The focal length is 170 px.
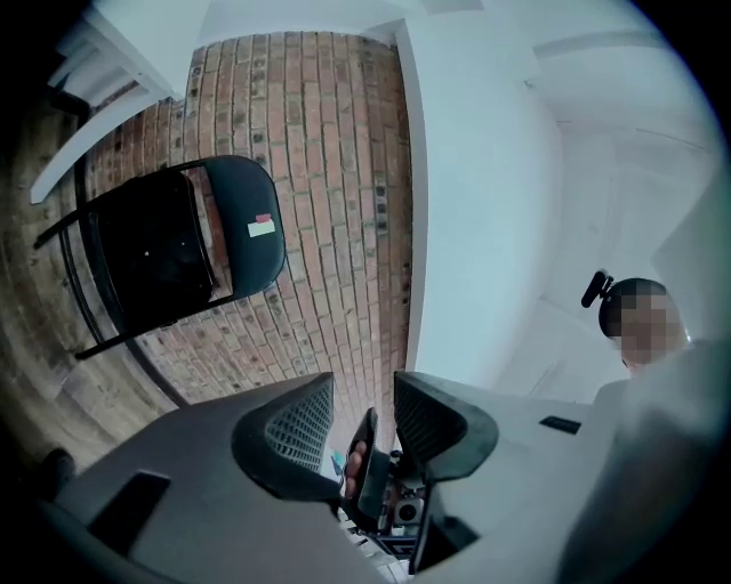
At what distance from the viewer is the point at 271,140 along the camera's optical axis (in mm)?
408

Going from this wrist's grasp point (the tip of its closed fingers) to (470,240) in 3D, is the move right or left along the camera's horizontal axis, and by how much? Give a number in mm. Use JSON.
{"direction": "right", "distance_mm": 441}

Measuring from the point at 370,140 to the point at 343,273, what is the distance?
51.3cm

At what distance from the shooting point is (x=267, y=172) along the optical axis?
0.447 meters

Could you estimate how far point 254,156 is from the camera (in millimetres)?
409

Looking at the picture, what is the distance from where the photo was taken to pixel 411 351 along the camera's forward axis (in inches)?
34.69

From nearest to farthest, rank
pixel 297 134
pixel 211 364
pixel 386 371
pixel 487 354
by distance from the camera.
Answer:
pixel 297 134
pixel 211 364
pixel 386 371
pixel 487 354

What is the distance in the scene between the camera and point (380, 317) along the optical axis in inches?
32.80

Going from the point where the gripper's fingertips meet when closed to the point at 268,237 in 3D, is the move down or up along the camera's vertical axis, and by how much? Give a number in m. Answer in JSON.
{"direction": "up", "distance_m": 0.215}

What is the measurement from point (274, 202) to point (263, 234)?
0.107 m

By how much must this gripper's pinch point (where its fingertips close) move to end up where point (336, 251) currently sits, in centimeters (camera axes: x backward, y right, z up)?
(-52.2, -11.1, 19.5)

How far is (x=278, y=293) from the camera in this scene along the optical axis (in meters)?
0.610

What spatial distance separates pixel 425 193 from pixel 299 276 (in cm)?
53.4

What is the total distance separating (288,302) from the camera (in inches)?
25.11

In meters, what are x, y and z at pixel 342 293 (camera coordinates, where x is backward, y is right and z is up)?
(-0.706, -0.090, -0.018)

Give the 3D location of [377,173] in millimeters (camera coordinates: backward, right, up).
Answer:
(-570, 50, 429)

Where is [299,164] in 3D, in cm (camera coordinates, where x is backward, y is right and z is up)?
(-47.3, -20.9, 40.7)

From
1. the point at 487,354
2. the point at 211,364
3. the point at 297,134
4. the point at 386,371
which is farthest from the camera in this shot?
the point at 487,354

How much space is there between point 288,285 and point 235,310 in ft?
0.758

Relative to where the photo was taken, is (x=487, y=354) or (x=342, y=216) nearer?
(x=342, y=216)

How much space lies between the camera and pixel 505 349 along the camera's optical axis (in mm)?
1406

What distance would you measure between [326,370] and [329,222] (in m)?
0.708

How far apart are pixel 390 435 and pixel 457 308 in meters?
1.715

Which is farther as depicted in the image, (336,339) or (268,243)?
(336,339)

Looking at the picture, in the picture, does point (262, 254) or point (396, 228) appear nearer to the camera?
point (262, 254)

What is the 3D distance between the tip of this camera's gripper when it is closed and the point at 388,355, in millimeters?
929

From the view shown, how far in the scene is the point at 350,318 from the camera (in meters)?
0.769
